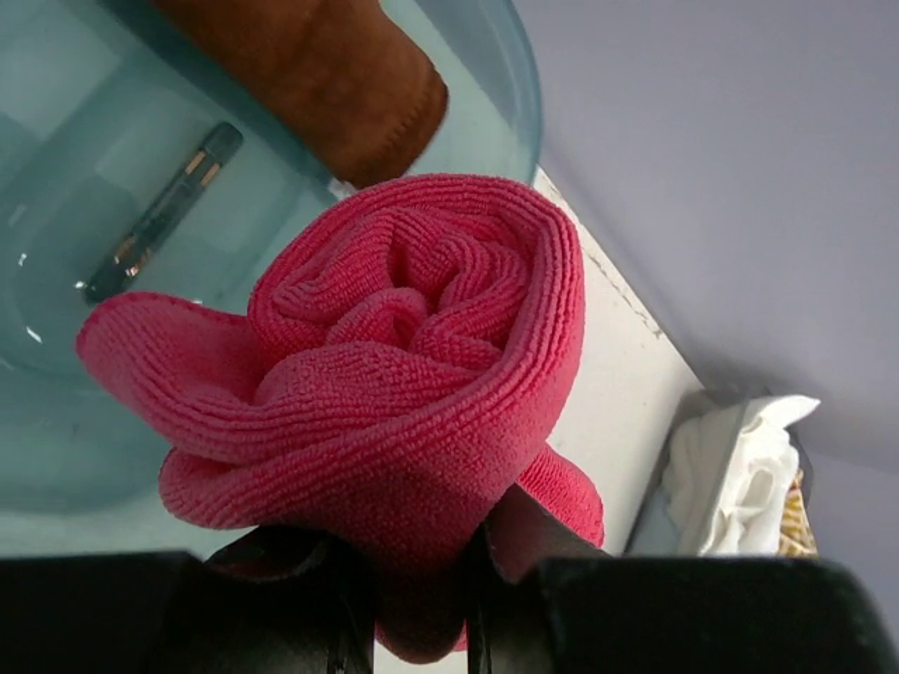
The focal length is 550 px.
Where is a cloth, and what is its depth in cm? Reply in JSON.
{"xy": [725, 485], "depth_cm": 61.5}
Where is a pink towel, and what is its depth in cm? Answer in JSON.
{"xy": [388, 386], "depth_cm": 8.6}
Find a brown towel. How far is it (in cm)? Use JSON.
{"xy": [332, 66], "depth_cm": 23.9}
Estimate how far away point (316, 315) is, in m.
0.104
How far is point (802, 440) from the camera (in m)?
0.861
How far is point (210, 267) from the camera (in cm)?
27.7
